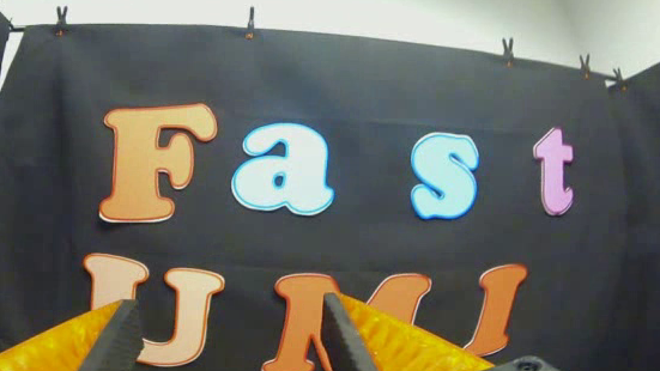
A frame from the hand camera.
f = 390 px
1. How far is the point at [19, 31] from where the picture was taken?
63.1 centimetres
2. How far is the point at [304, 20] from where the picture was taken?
83.3 centimetres
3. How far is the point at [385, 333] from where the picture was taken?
11.9 centimetres
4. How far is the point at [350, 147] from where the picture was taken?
78.9 centimetres
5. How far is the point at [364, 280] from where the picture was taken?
74.5 centimetres
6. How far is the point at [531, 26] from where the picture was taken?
144.7 centimetres
